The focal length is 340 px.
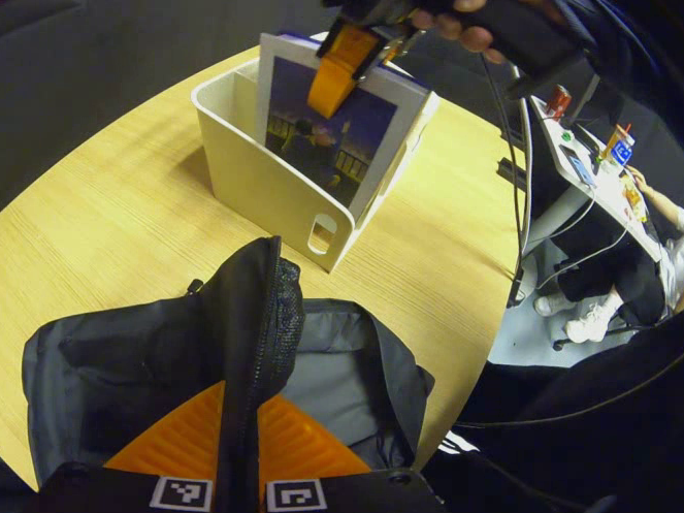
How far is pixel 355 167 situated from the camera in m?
0.322

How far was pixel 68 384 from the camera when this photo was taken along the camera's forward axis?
22.2 cm

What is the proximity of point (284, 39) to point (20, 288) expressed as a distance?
1.625 ft

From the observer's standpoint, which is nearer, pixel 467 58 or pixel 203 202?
pixel 203 202

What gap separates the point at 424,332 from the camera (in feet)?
1.470

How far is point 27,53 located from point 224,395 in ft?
1.666

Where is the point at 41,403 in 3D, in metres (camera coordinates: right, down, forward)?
(-0.280, 0.173, 0.193)

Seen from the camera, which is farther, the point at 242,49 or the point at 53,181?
the point at 242,49

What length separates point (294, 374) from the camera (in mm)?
344

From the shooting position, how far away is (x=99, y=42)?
29.8 centimetres

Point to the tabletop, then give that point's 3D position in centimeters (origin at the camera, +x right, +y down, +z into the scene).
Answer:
(93, 225), at (-35.6, -5.6, 37.8)

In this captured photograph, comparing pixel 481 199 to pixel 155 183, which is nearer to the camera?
pixel 155 183

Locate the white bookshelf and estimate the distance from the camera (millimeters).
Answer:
[267,178], 342 millimeters

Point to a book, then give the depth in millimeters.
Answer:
(324, 137), 307 millimeters

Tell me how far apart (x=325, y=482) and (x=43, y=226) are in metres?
0.544

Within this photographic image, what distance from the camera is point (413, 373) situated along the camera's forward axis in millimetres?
371

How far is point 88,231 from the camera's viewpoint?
372 millimetres

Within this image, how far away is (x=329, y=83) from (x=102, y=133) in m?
0.485

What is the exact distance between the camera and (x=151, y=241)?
394 mm

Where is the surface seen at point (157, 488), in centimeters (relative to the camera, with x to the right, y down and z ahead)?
(-3.8, 6.5, 5.2)

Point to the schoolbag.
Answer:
[217,371]
